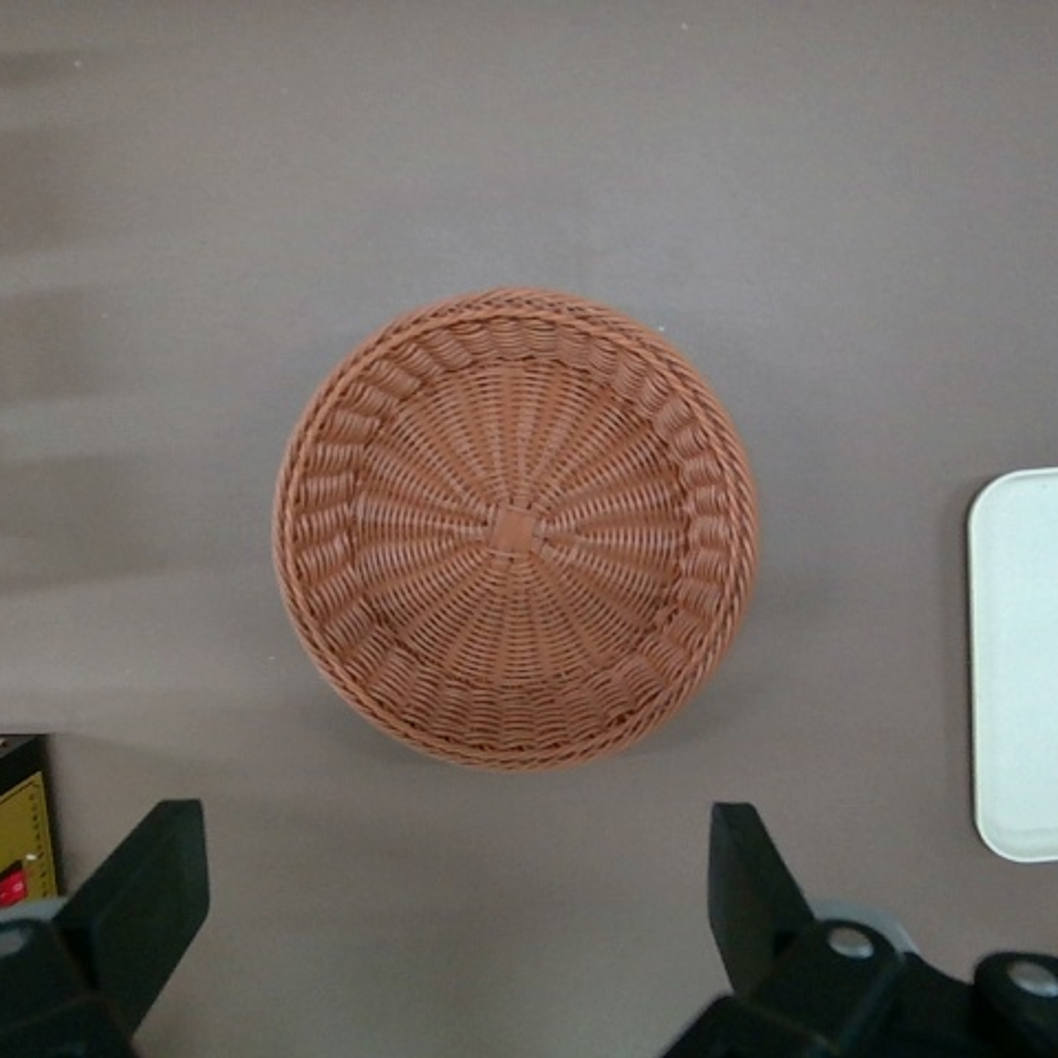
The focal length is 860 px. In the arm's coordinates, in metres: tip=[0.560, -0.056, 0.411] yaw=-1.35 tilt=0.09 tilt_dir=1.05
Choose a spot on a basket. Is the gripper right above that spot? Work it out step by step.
Basket: pixel (516, 532)
Going straight down, the gripper lands at: (545, 555)
Gap right in the picture ≈ -0.019 m
Gap up in the picture ≈ 0.015 m
Picture right, in the arm's axes = (cos(yaw), sin(yaw)) = (cos(-1.35), sin(-1.35)) = (0.219, -0.976)
Picture up, in the arm's axes = (-sin(yaw), cos(yaw)) = (0.976, 0.219)
Move = gap right * picture right + gap up * picture up = -0.019 * (0.219, -0.976) + 0.015 * (0.976, 0.219) = (0.010, 0.022) m
New position = tip + move = (0.560, -0.056) + (0.010, 0.022) = (0.570, -0.034) m
Distance to move = sqrt(0.010^2 + 0.022^2) = 0.024 m
Lined up (within 0.02 m)? 0.024 >= 0.02, so no
